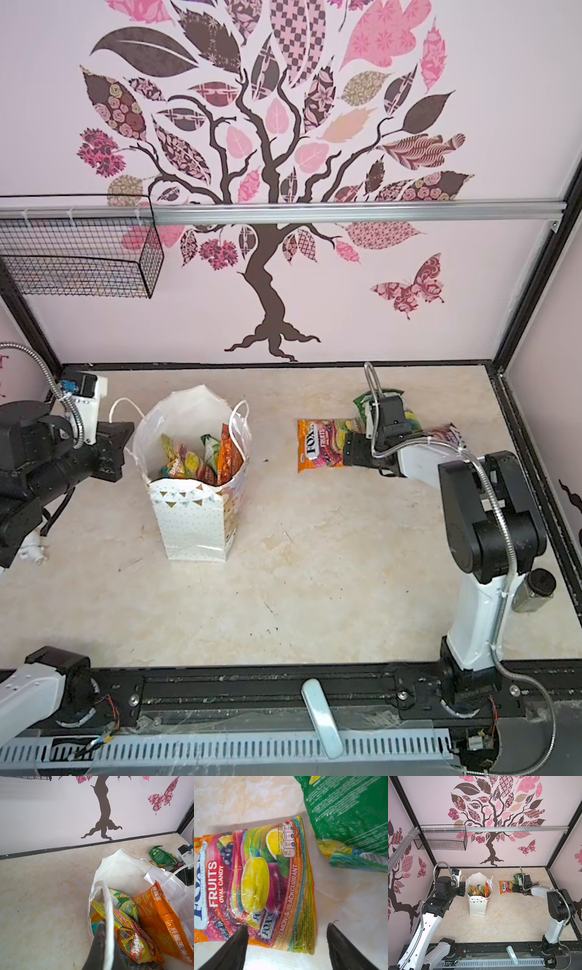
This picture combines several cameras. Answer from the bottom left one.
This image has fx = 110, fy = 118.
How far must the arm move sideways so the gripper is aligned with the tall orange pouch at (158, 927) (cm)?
11.0 cm to the right
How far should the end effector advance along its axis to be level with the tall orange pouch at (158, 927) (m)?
0.081 m
